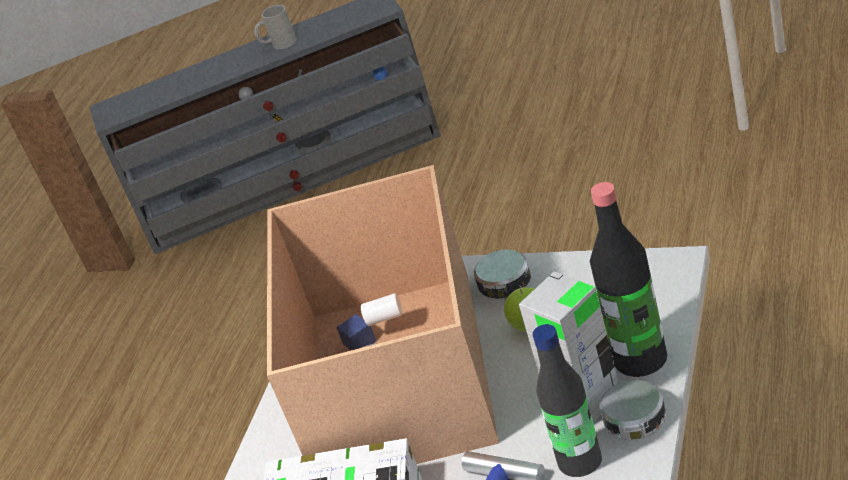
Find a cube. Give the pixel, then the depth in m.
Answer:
(355, 333), 2.129 m

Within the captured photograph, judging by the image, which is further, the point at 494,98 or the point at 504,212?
the point at 494,98

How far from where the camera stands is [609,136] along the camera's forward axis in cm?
388.5

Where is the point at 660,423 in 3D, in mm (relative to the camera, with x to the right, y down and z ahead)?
(314, 243, 1866)

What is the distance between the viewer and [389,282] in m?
2.22

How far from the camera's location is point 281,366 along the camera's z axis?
1.90 meters

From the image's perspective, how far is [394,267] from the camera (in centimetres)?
220.4

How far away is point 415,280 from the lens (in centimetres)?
222.3

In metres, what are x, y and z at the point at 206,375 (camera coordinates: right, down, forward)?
(-0.544, 0.339, 3.517)

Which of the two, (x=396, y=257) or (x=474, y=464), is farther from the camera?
(x=396, y=257)

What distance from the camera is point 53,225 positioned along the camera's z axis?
4.27m

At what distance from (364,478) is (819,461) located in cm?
131.1

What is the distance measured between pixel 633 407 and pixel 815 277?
1502mm

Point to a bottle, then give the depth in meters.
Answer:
[625, 291], 1.866 meters

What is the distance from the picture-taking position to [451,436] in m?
1.91

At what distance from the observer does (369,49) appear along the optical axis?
148.50 inches

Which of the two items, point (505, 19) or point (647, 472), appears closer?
point (647, 472)

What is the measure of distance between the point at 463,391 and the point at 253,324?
72.19 inches

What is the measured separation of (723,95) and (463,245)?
86.9cm
